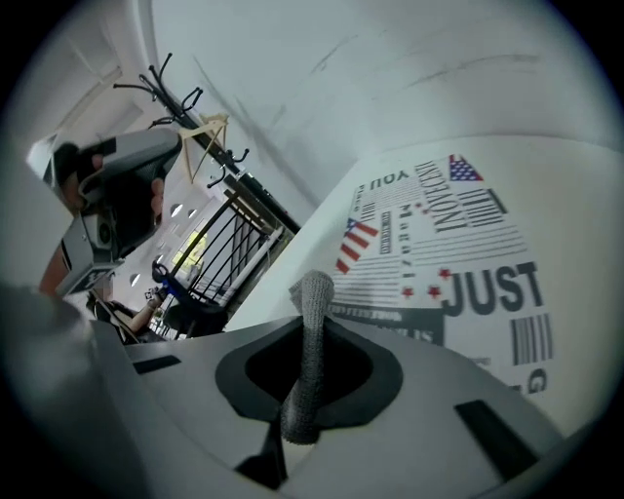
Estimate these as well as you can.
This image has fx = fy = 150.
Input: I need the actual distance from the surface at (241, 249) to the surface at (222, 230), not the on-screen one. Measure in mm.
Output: I get 540 millimeters.
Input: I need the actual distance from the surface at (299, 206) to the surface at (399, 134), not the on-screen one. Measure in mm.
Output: I get 760 millimeters.
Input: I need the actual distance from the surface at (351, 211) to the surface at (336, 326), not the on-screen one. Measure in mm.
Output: I get 161 millimeters.
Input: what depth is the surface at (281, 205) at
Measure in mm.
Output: About 1168 millimeters.
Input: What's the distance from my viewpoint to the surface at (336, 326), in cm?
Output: I'd estimate 8.6 centimeters.
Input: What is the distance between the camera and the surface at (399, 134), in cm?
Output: The surface at (399, 134) sits about 27.2 centimeters away.
